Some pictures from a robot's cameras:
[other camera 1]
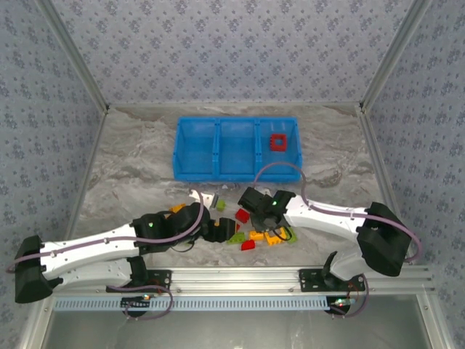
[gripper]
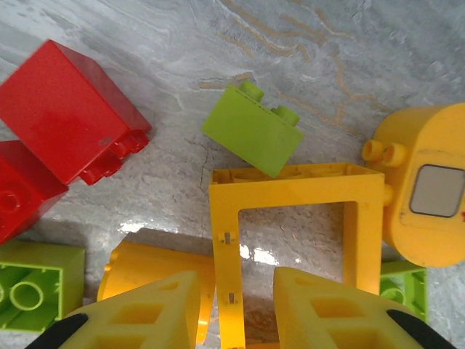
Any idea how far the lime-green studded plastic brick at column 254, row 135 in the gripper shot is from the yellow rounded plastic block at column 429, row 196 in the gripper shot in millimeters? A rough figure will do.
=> It's about 69 mm.
